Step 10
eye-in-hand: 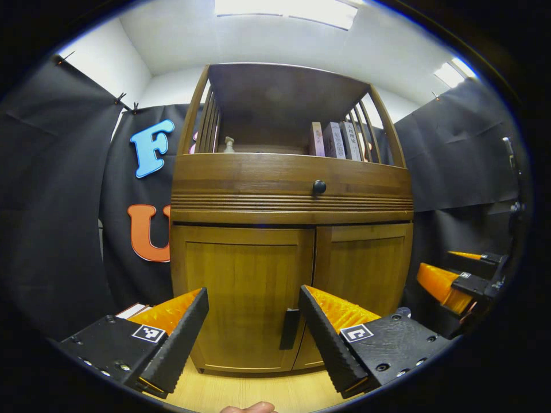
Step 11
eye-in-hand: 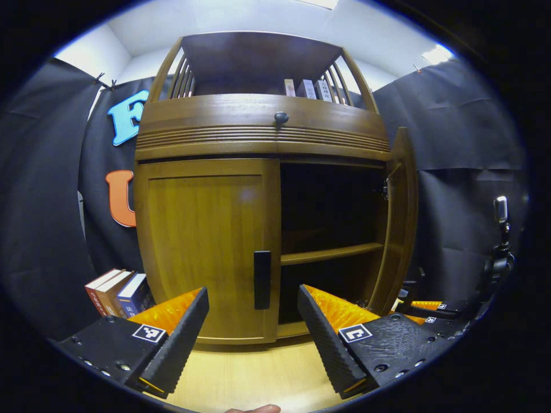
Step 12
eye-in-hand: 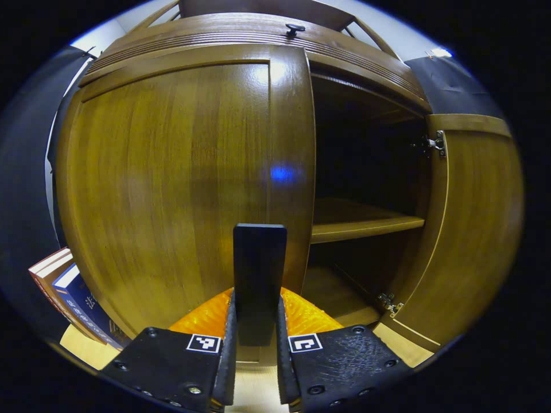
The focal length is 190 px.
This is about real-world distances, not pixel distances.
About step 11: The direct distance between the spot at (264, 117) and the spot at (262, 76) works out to fifty-nine centimetres.
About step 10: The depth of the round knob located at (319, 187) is thirty-two centimetres.
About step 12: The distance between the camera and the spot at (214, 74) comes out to twelve centimetres.
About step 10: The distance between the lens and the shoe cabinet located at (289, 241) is thirty-two centimetres.
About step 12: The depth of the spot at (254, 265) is eleven centimetres.
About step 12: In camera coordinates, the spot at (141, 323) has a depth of sixteen centimetres.
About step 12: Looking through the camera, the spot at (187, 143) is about thirteen centimetres away.
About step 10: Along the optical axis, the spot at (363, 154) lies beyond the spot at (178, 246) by thirty-four centimetres.
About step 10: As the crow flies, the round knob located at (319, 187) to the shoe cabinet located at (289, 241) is twelve centimetres.
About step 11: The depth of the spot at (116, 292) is twenty-eight centimetres.
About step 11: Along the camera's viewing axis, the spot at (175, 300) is ten centimetres out.
